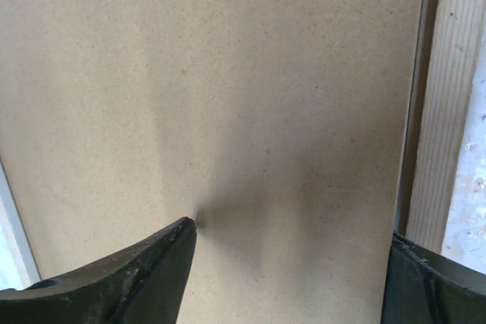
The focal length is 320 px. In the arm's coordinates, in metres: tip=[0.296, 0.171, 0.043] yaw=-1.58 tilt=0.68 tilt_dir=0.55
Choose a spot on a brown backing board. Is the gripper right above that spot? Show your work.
Brown backing board: at (267, 110)
Where the gripper would land: (284, 214)
Gap right in the image ~ -0.008 m
Gap up in the image ~ 0.051 m
Image right, in the arm's axes = (cos(yaw), sin(yaw)) = (cos(-1.58), sin(-1.58)) = (-0.009, -1.000)
Image up, in the arm's axes = (-sin(yaw), cos(yaw)) = (1.000, -0.009)
Move = gap right * image right + gap up * image up = -0.008 * (-0.009, -1.000) + 0.051 * (1.000, -0.009) = (0.051, 0.008) m
New position = tip + move = (0.296, 0.171) + (0.051, 0.008) = (0.347, 0.179) m
Length of the move = sqrt(0.051**2 + 0.008**2) = 0.052 m
Lined up (within 0.02 m)? 0.052 >= 0.02, so no
